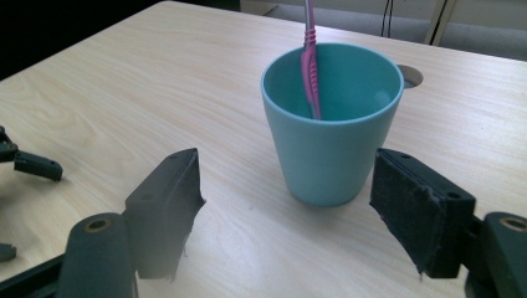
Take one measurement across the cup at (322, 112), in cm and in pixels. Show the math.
Real size: about 10.9 cm
Opposite edges: (285, 177), (361, 47)
Apparent size = sqrt((361 - 285)^2 + (177 - 47)^2) = 151 px
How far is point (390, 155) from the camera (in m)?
0.090
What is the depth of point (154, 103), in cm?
34.9
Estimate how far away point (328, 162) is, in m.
0.168
